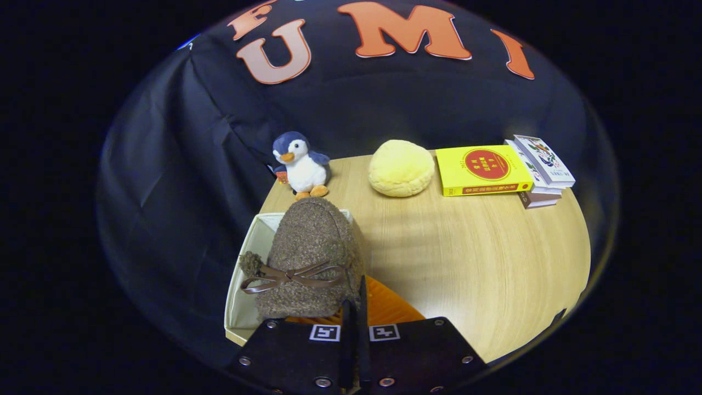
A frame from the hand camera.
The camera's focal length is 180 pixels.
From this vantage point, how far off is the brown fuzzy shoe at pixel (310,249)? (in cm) 13.5 centimetres
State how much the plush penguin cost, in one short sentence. I can't tell the plush penguin's price from the photo.
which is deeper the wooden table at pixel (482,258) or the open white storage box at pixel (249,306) the wooden table
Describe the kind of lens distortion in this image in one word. Fisheye
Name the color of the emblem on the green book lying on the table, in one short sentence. The book with the emblem is yellow rather than green, and its emblem is red.
